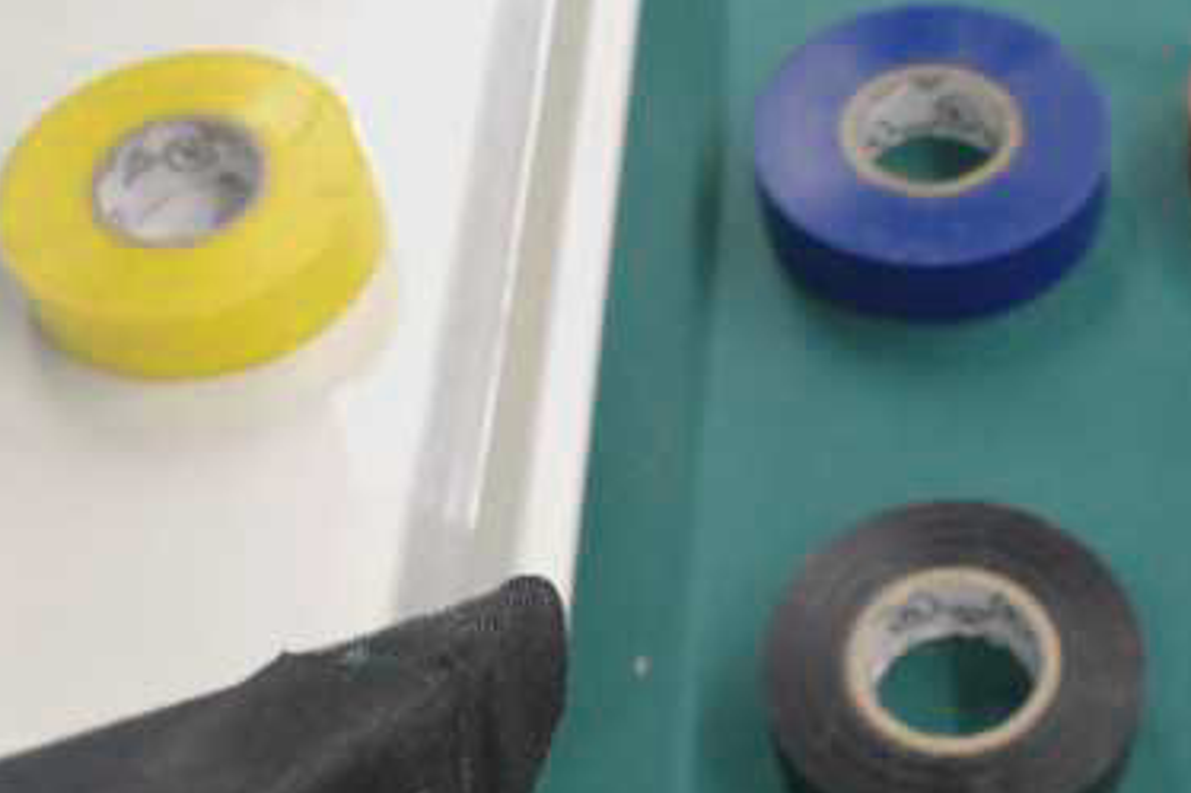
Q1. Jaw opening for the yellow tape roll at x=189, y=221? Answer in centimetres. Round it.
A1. The yellow tape roll at x=189, y=221 is roughly 7 centimetres across.

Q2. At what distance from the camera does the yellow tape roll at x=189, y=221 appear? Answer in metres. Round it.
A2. Seen from the camera, the yellow tape roll at x=189, y=221 lies at a depth of 0.42 metres.

